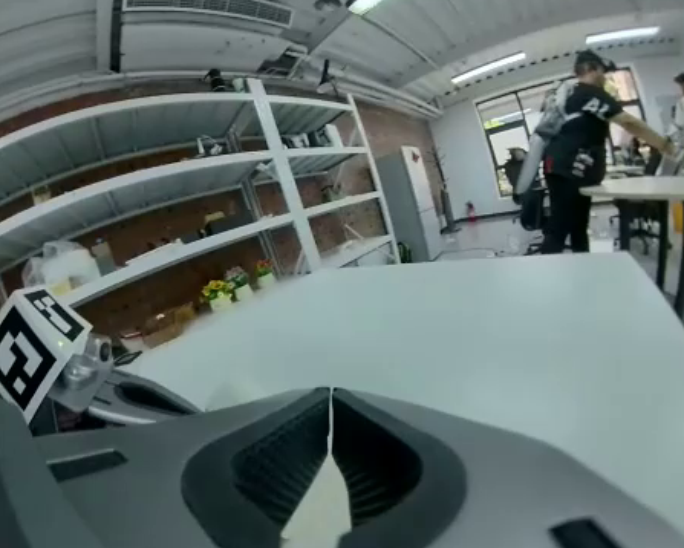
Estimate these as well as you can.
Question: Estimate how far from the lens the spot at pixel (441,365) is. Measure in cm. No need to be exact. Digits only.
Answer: 21

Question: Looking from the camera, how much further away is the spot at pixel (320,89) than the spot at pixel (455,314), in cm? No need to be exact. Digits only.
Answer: 156

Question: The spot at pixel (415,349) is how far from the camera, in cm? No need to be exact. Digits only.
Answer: 25

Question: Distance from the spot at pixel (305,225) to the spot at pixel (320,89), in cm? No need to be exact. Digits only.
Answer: 147

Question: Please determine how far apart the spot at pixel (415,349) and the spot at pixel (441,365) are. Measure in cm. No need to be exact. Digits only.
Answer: 4

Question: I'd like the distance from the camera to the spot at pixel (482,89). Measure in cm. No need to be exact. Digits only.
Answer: 359

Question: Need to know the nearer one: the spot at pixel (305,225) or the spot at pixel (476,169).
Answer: spot at pixel (305,225)

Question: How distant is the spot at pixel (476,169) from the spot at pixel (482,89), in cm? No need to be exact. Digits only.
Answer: 169

